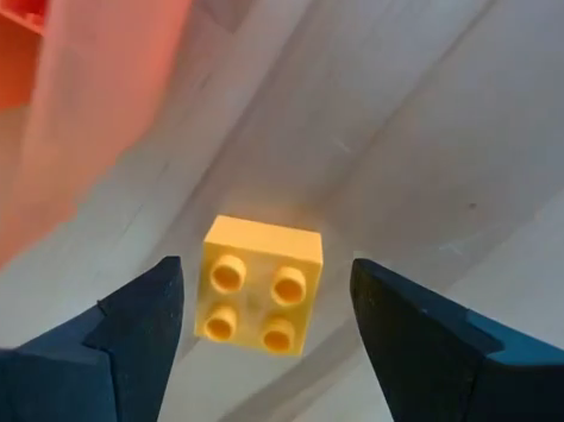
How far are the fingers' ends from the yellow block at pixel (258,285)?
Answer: 0.9 cm
